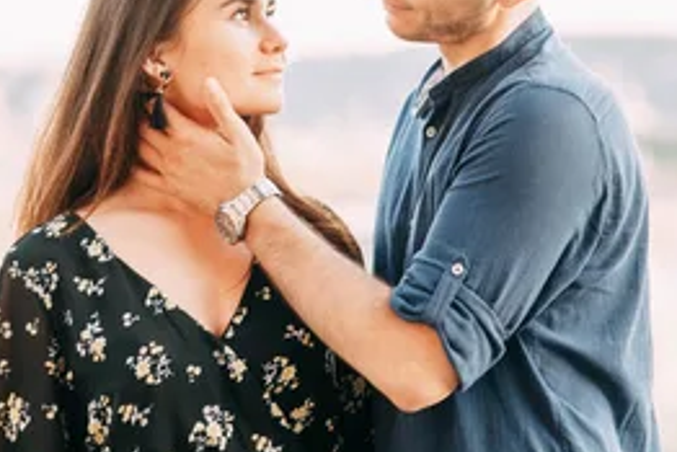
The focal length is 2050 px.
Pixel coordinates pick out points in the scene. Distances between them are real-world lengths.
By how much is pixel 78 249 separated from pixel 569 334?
1.35ft

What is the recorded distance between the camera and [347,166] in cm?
4757

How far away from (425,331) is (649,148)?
5162 centimetres

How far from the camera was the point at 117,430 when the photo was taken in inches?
65.3

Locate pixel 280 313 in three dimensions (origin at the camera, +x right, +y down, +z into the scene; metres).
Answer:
(-0.05, 0.07, 1.74)

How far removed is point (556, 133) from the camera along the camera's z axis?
1594 millimetres

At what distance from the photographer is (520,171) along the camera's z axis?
158 cm

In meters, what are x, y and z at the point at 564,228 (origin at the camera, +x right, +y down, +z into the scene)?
(0.17, 0.00, 1.58)

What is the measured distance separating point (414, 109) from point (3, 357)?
410mm

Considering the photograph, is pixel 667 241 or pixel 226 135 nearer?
pixel 226 135

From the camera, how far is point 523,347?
1613 millimetres

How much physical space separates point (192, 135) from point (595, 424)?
0.41 meters

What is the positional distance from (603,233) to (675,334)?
4388 centimetres

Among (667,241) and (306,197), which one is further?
(667,241)

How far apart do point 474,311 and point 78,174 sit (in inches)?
16.7

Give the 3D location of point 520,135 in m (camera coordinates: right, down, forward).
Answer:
(0.14, -0.07, 1.59)

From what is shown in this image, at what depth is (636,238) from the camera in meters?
1.67

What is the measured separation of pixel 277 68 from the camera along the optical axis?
1798 millimetres

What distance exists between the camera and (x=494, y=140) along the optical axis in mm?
1594

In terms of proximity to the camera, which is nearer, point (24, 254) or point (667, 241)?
point (24, 254)

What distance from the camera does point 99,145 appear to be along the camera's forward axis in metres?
1.79
